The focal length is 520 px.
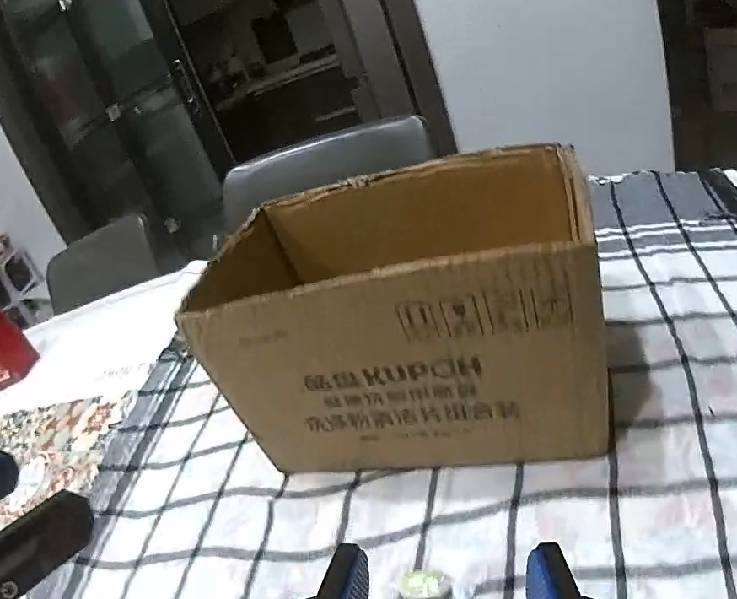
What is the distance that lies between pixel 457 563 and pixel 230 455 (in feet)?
0.745

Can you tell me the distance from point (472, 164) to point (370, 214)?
0.085 m

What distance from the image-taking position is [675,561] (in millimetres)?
212

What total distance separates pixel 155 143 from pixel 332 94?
183.3 cm

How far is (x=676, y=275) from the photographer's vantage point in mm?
402

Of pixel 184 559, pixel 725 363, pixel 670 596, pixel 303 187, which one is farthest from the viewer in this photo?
pixel 303 187

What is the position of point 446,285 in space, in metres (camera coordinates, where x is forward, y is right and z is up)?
(0.235, 0.035, 0.007)

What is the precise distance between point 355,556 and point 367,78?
1676mm

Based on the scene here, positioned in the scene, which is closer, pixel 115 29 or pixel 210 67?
pixel 115 29

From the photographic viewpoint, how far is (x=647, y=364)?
0.333 meters

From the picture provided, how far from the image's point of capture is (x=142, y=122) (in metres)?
1.680

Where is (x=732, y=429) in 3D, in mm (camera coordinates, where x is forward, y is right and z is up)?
(262, 228, -72)

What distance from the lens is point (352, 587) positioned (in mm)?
94

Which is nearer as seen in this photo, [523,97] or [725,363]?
[725,363]

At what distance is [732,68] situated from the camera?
8.119ft

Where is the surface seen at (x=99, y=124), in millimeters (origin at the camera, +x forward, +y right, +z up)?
(1710, -1021, 707)

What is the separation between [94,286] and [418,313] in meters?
0.928

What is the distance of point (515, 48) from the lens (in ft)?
3.943

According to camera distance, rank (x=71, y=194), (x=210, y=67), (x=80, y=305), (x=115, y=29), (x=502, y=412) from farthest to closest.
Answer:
(x=210, y=67), (x=71, y=194), (x=115, y=29), (x=80, y=305), (x=502, y=412)

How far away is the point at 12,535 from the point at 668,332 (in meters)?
0.409

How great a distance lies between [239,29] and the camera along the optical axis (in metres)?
3.518

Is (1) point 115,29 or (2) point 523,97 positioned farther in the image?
(1) point 115,29

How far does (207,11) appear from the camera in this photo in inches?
130.34
